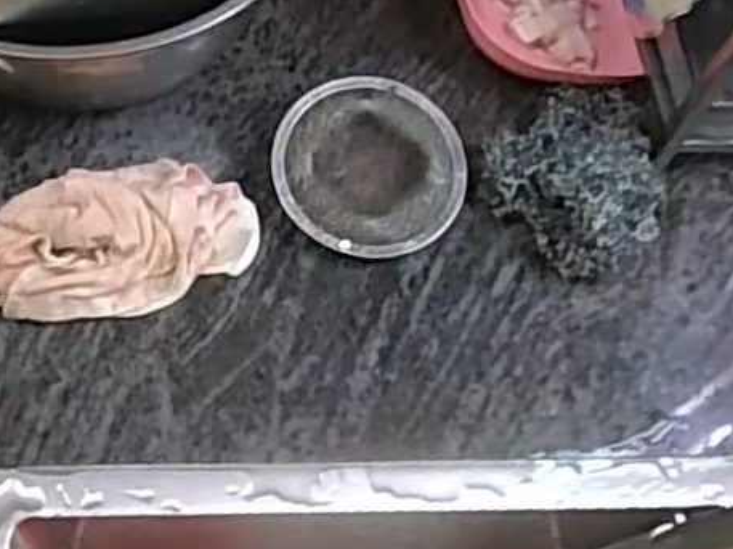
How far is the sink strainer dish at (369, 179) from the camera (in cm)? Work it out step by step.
Endpoints: (270, 168), (468, 168)
Actual span ≈ 11.3 cm
Span in the image = 468 - 270 = 198 px
Focal length ≈ 1030 px
Distance = focal length · actual span / span in the image = 1030 · 11.3 / 198 = 58.8 cm
